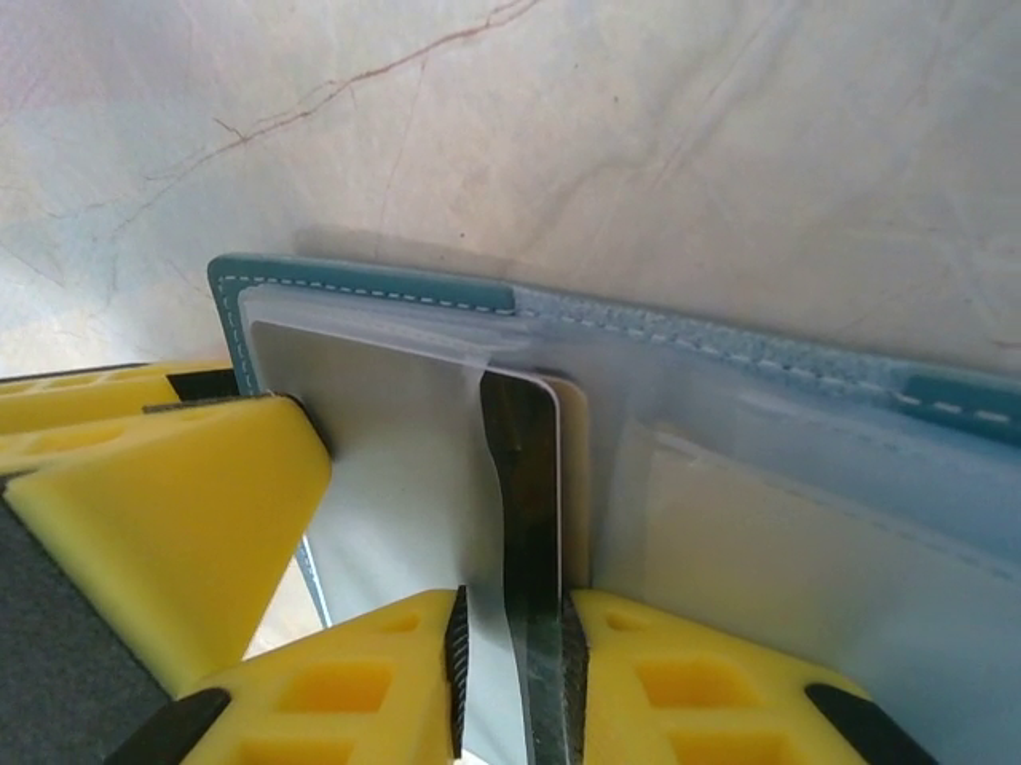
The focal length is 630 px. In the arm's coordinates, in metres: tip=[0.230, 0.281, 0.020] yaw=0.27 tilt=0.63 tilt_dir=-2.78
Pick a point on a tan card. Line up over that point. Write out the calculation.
Tan card: at (576, 462)
Going straight down, the gripper lands at: (520, 611)
Gap right in the picture: about 0.006 m
Gap up in the picture: about 0.029 m
Picture right, in the arm's axes = (cos(yaw), sin(yaw)) = (cos(0.27), sin(0.27)) = (0.964, 0.267)
Picture up, in the arm's axes = (-sin(yaw), cos(yaw)) = (-0.267, 0.964)
Move = gap right * picture right + gap up * picture up = 0.006 * (0.964, 0.267) + 0.029 * (-0.267, 0.964) = (-0.002, 0.030) m
Target = tip + move = (0.230, 0.281) + (-0.002, 0.030) = (0.228, 0.311) m
Distance to move = sqrt((-0.002)^2 + 0.030^2) = 0.030 m
Lined up to begin with (within 0.02 m)? 0.030 >= 0.02, so no
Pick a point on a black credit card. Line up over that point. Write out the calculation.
Black credit card: at (535, 478)
Going straight down, the gripper lands at: (520, 611)
Gap right in the picture: about 0.002 m
Gap up in the picture: about 0.026 m
Picture right, in the arm's axes = (cos(yaw), sin(yaw)) = (cos(0.27), sin(0.27)) = (0.964, 0.267)
Picture up, in the arm's axes = (-sin(yaw), cos(yaw)) = (-0.267, 0.964)
Move = gap right * picture right + gap up * picture up = 0.002 * (0.964, 0.267) + 0.026 * (-0.267, 0.964) = (-0.005, 0.026) m
Target = tip + move = (0.230, 0.281) + (-0.005, 0.026) = (0.225, 0.307) m
Distance to move = sqrt((-0.005)^2 + 0.026^2) = 0.026 m
Lined up to begin with (within 0.02 m)? 0.026 >= 0.02, so no
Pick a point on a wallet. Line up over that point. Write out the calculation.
Wallet: at (798, 526)
Going straight down, the gripper lands at: (520, 611)
Gap right in the picture: about 0.033 m
Gap up in the picture: about 0.031 m
Picture right, in the arm's axes = (cos(yaw), sin(yaw)) = (cos(0.27), sin(0.27)) = (0.964, 0.267)
Picture up, in the arm's axes = (-sin(yaw), cos(yaw)) = (-0.267, 0.964)
Move = gap right * picture right + gap up * picture up = 0.033 * (0.964, 0.267) + 0.031 * (-0.267, 0.964) = (0.024, 0.039) m
Target = tip + move = (0.230, 0.281) + (0.024, 0.039) = (0.254, 0.320) m
Distance to move = sqrt(0.024^2 + 0.039^2) = 0.046 m
Lined up to begin with (within 0.02 m)? 0.046 >= 0.02, so no
